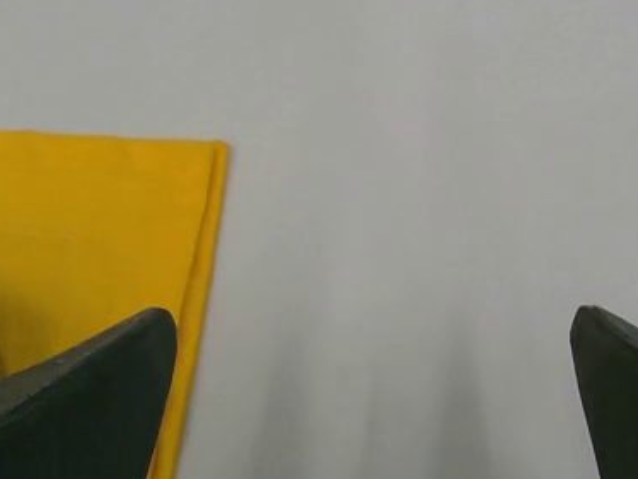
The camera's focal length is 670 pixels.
distance from camera to pixel (377,309)? Say it as you would aloud.
twenty-three centimetres

What's the distance to pixel (232,457) from the camera position? Say it as you would aloud.
twenty-one centimetres

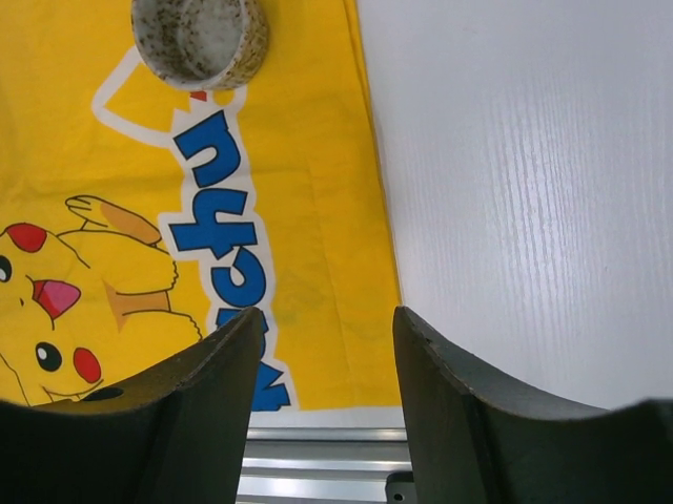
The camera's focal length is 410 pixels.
distance from camera to pixel (351,128)? Say it as you would aloud.
twenty-six centimetres

What's the distance to pixel (241,214) from the camera position? Say it as you would aloud.
twenty-nine centimetres

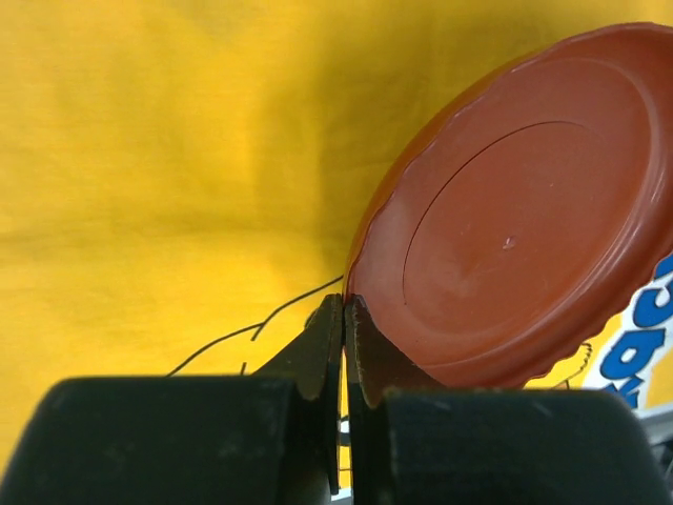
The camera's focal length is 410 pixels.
distance from camera to pixel (462,261)? Say it as you would aloud.
seventeen centimetres

What's the distance to pixel (650,64) from the camera position? Say it as you would aloud.
fifteen centimetres

